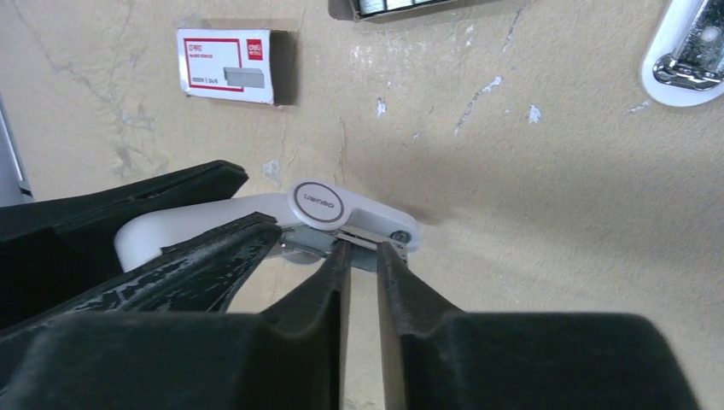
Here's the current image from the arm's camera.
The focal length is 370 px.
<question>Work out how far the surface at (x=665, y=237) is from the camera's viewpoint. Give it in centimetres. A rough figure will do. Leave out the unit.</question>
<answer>15</answer>
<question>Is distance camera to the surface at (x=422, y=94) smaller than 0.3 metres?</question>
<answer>Yes.</answer>
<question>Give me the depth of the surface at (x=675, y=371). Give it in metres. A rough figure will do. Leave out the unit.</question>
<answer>0.03</answer>
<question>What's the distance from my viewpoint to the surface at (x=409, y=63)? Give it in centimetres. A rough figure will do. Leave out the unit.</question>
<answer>17</answer>
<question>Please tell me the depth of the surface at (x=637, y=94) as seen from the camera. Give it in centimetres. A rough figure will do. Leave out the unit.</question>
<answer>14</answer>
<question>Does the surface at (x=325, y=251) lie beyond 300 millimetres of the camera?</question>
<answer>No.</answer>
